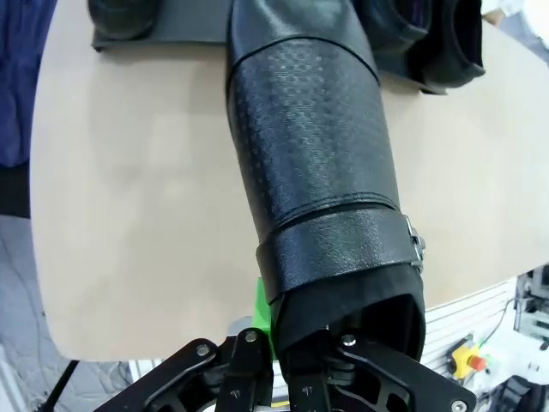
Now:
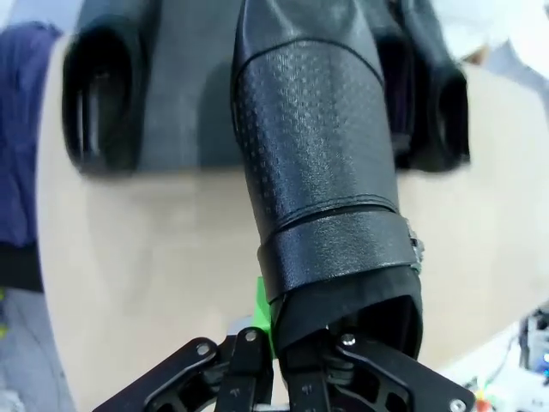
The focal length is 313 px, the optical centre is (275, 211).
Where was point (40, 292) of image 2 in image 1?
[26, 218]
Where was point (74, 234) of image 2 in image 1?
[72, 111]
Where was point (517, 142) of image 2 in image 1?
[523, 98]
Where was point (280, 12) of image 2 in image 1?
moved
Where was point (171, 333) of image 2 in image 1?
[163, 222]
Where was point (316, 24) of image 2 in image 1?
moved
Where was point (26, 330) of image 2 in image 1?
[10, 266]
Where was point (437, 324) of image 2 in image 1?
[439, 256]
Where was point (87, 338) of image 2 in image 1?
[69, 225]
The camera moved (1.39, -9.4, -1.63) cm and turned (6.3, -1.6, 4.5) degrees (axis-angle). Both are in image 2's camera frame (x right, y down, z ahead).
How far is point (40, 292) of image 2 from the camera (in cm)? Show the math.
Same point in image 1: (26, 218)
Lens distortion: too large to triangulate
Depth by eye ≈ 72.6 cm
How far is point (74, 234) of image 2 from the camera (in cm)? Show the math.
Same point in image 1: (72, 111)
Lens distortion: too large to triangulate
Depth by eye ≈ 33.4 cm
